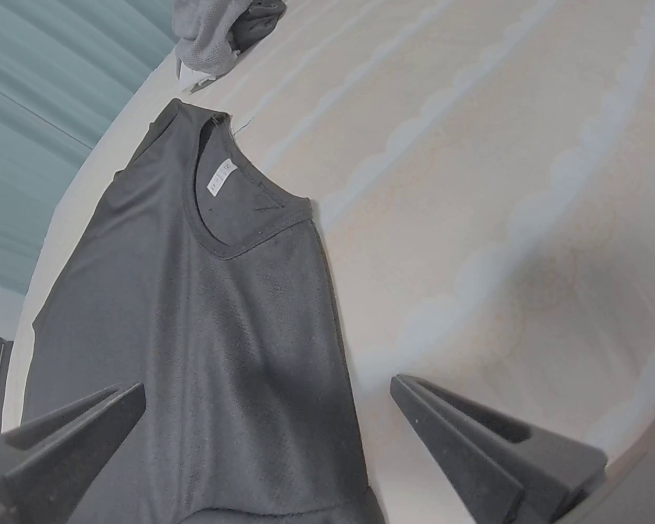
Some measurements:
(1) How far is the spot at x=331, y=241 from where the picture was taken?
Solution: 139 mm
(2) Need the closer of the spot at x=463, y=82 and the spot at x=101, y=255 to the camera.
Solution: the spot at x=463, y=82
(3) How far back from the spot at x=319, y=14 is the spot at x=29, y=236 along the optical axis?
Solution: 999 mm
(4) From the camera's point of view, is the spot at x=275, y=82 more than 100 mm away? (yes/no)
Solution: yes
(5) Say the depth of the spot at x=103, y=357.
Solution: 193 mm
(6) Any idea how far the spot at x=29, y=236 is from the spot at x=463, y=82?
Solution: 2555 mm
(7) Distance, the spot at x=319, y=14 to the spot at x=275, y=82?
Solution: 130 mm
